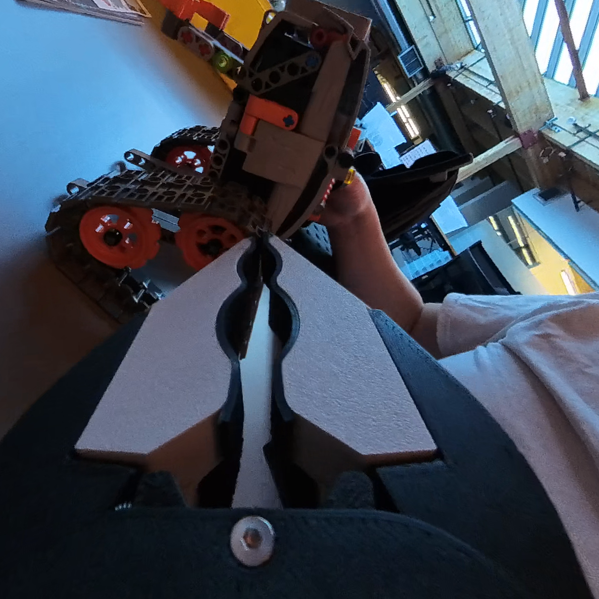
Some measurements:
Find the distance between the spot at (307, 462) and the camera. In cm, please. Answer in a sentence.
The estimated depth of the spot at (307, 462) from the camera is 8 centimeters.
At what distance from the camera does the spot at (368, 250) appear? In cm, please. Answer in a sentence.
The distance between the lens and the spot at (368, 250) is 45 centimeters.
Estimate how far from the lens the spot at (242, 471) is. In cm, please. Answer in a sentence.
From the lens, the spot at (242, 471) is about 21 centimeters away.
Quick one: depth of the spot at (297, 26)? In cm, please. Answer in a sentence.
Measured from the camera, the spot at (297, 26) is 15 centimeters away.
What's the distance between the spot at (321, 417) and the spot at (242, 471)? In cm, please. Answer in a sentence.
Between the spot at (321, 417) and the spot at (242, 471), the distance is 16 centimeters.
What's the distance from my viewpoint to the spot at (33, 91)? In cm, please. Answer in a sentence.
The picture puts the spot at (33, 91) at a depth of 19 centimeters.
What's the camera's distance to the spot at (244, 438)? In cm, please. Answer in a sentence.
The spot at (244, 438) appears at a camera distance of 22 centimeters.
